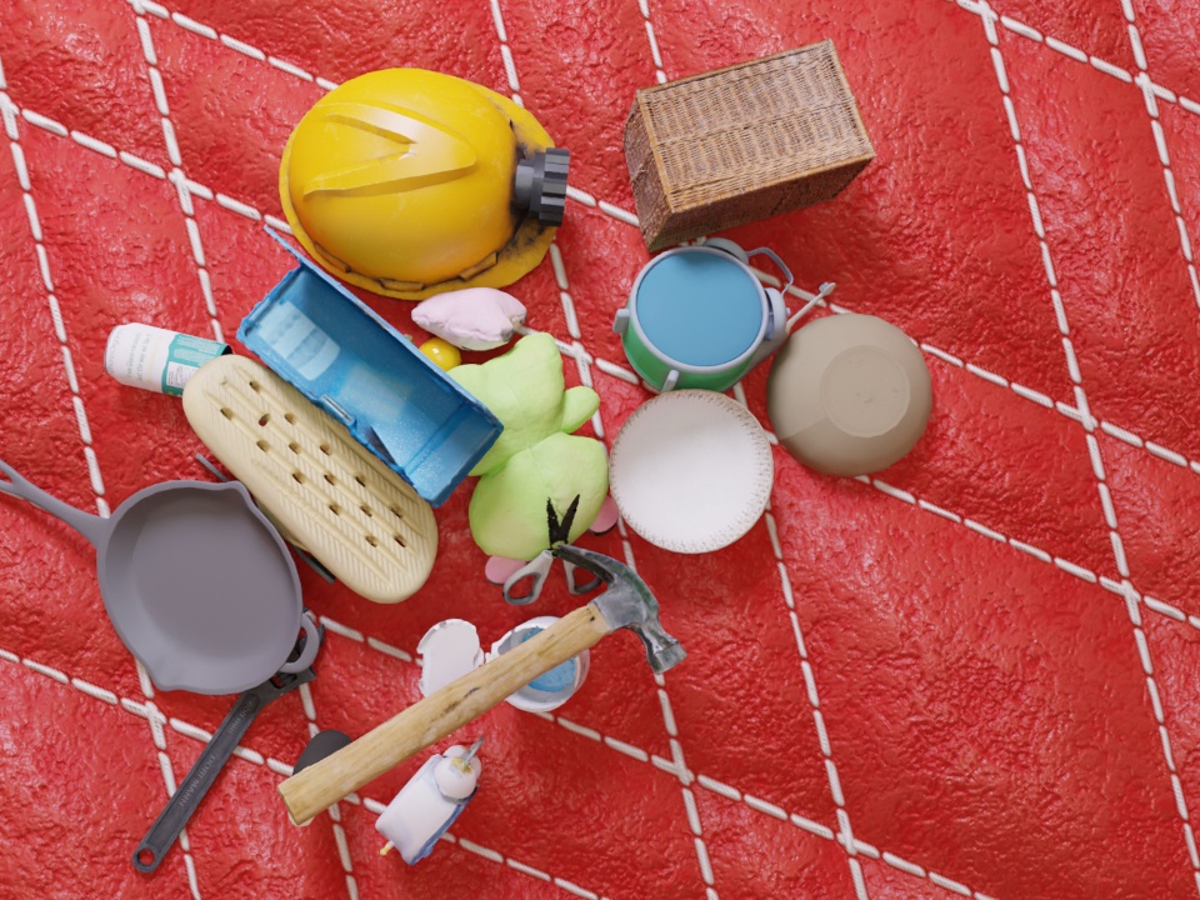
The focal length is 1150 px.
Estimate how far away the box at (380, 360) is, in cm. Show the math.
Edge pixels: (268, 232), (502, 430)
True span across the view ~ 24.3 cm
Span in the image = sqrt((502 - 268)**2 + (430 - 232)**2) = 307 px
Distance = focal length * true span / span in the image = 1150 * 24.3 / 307 = 91.0 cm
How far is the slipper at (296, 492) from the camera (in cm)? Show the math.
Edge pixels: (192, 376), (425, 581)
True span across the view ~ 26.9 cm
Span in the image = sqrt((425 - 192)**2 + (581 - 376)**2) = 310 px
Distance = focal length * true span / span in the image = 1150 * 26.9 / 310 = 99.8 cm
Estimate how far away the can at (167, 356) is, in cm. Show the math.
Edge pixels: (114, 327), (227, 353)
True span across the view ~ 10.1 cm
Span in the image = sqrt((227 - 114)**2 + (353 - 327)**2) = 116 px
Distance = focal length * true span / span in the image = 1150 * 10.1 / 116 = 100.1 cm
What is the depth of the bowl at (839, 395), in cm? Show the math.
Edge pixels: (765, 395), (933, 395)
True span across the view ~ 15.1 cm
Span in the image = 933 - 765 = 168 px
Distance = focal length * true span / span in the image = 1150 * 15.1 / 168 = 103.4 cm
